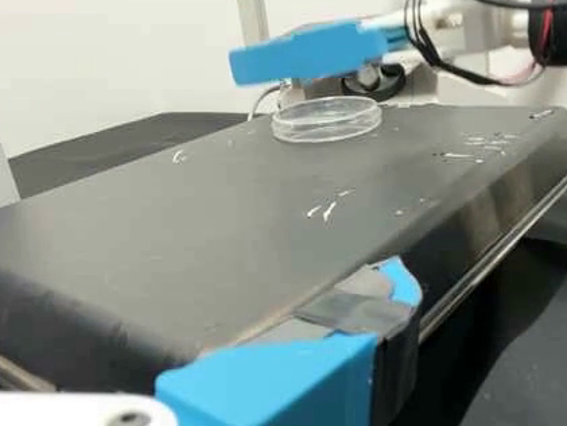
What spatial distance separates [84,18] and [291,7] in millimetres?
327

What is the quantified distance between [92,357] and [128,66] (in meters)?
0.873

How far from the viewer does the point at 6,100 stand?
896 millimetres

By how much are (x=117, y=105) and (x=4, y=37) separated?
19.1 cm

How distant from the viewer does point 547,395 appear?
0.890 feet

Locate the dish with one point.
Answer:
(326, 120)

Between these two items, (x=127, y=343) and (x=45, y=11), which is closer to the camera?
(x=127, y=343)

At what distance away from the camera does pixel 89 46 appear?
38.09 inches

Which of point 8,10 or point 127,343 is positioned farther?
point 8,10

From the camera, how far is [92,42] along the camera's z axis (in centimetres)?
97.0

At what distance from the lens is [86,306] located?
220 millimetres

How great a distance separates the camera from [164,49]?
101.3 cm

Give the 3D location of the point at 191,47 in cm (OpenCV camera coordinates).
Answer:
(-14.9, -26.9, 99.1)

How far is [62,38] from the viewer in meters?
0.938

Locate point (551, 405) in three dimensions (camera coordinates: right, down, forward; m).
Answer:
(0.119, 0.085, 0.266)

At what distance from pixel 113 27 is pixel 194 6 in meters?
0.139

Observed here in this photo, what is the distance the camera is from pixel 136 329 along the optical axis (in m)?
0.198
